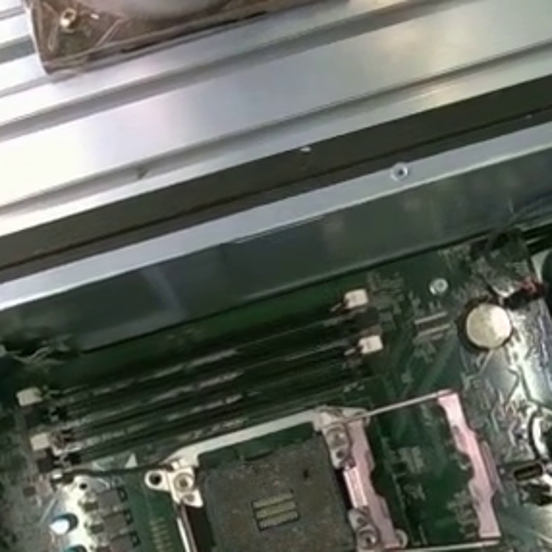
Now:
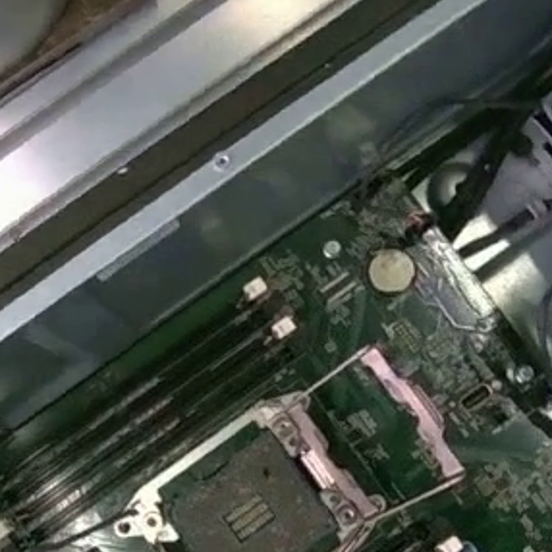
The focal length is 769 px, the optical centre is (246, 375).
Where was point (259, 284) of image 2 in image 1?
[361, 296]
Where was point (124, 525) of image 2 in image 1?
[156, 477]
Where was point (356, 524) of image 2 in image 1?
[373, 551]
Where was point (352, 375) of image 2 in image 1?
[417, 411]
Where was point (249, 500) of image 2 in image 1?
[281, 494]
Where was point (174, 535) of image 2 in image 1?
[199, 502]
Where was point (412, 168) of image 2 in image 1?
[538, 236]
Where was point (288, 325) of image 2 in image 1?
[375, 343]
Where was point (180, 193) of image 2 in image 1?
[349, 189]
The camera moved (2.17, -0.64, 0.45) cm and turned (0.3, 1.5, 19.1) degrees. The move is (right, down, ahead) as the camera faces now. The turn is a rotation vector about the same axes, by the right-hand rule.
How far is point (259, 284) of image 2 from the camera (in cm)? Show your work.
In image 1: (361, 296)
Lens distortion: small
Without the rotation = (361, 296) rotated by (-0.3, -1.5, -19.1) degrees = (309, 270)
Parallax in x = 309 - 259 = 50 px
Pixels from centre = 309 - 246 = 63 px
Depth = (focal length · move right - pixels from centre · move ahead) / parallax = (769 · 2.17 - 63 · 0.45) / 50 = (1668.73 - 28.35) / 50 = 1640.38 / 50 = 32.8 cm
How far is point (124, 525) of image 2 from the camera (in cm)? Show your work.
In image 1: (156, 477)
Lens distortion: small
Without the rotation = (156, 477) rotated by (-0.3, -1.5, -19.1) degrees = (175, 509)
Parallax in x = 175 - 124 = 51 px
Pixels from centre = 175 - 246 = -71 px
Depth = (focal length · move right - pixels from centre · move ahead) / parallax = (769 · 2.17 - (-71) · 0.45) / 51 = (1668.73 - (-31.95)) / 51 = 1700.68 / 51 = 33.3 cm
